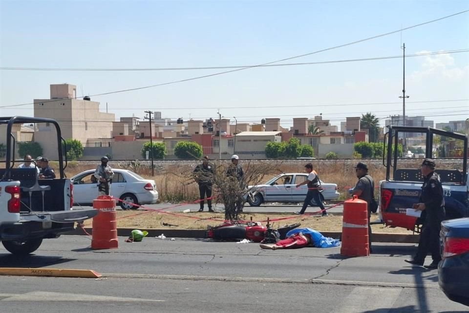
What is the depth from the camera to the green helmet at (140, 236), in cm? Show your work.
Opposite edges: (130, 234), (147, 234)
Physical size across the line of sight ≈ 38.7 cm
Size in the image = 147 - 130 = 17 px
Focal length ≈ 610 px
Depth = focal length * physical size / size in the image = 610 * 38.7 / 17 = 1388.6 cm
